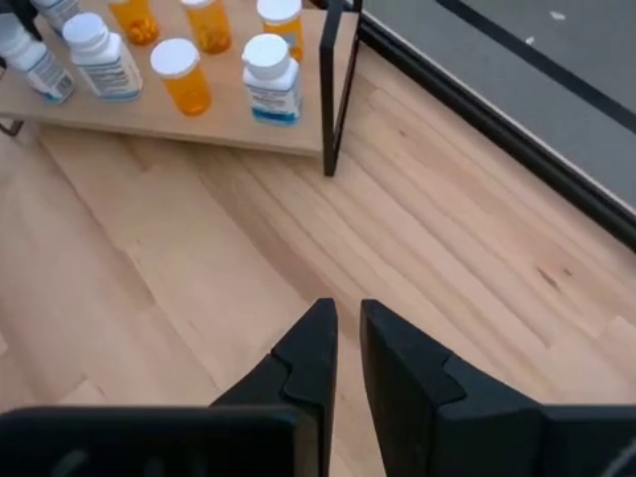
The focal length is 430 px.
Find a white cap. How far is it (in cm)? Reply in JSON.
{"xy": [174, 58], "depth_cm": 40.7}
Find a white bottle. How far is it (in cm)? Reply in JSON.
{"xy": [100, 54], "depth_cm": 42.2}
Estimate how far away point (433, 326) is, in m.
0.405
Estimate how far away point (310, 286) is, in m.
0.428
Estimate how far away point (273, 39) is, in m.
0.384
